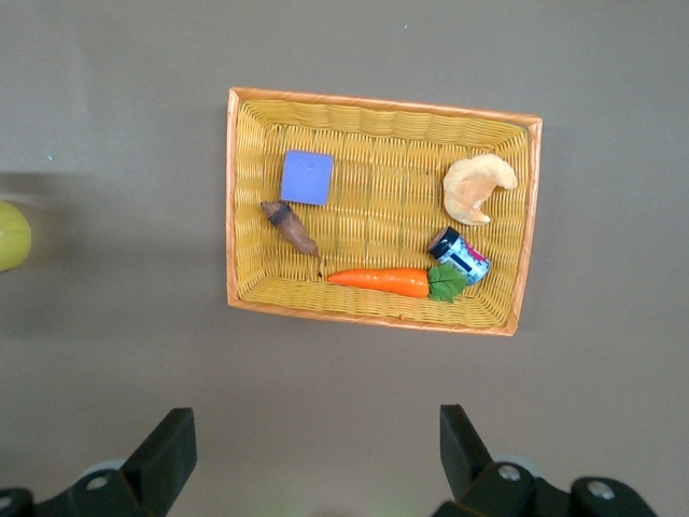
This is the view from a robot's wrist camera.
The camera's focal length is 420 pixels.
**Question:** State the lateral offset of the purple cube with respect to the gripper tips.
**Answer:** 36 mm to the left, roughly.

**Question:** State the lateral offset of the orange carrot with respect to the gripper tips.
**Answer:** 90 mm to the right, roughly.

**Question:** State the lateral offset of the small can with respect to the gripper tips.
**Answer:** 149 mm to the right, roughly.

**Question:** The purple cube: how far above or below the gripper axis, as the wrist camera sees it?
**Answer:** Should be 127 mm up.

